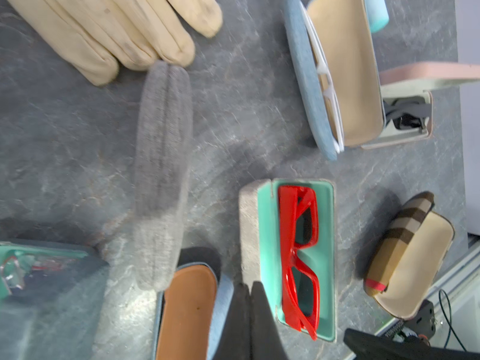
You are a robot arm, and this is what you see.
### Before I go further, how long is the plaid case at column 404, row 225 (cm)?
15.2 cm.

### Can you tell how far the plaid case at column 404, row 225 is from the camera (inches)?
10.4 in.

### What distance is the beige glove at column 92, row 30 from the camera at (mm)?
155 mm.

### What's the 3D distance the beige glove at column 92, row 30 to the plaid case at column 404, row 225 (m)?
0.379 m.

